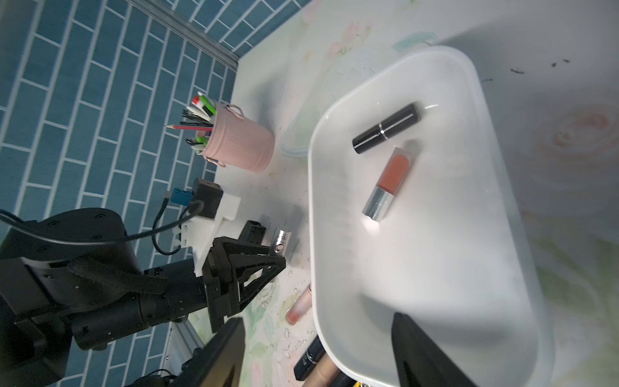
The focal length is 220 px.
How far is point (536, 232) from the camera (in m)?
0.164
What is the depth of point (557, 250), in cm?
15.4
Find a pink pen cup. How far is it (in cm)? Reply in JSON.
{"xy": [241, 143], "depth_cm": 39.4}
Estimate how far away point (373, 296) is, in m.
0.241
